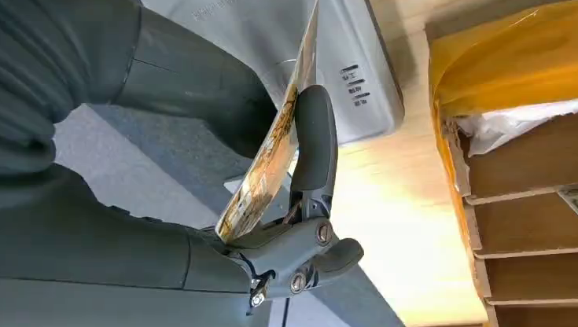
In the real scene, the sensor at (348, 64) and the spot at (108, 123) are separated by one hundred forty-seven centimetres, point to point.
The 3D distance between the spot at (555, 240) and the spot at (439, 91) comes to seven centimetres.
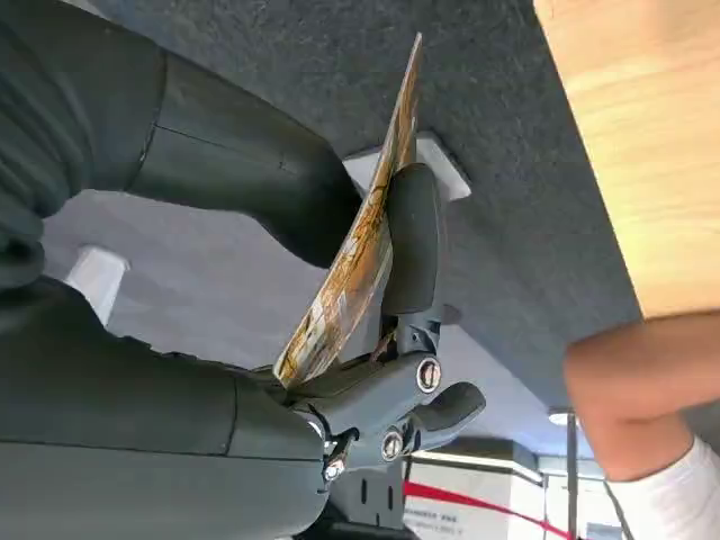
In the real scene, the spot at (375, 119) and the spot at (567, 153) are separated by fifty-three centimetres, point to point.
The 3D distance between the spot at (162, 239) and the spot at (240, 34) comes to one hundred forty-one centimetres.
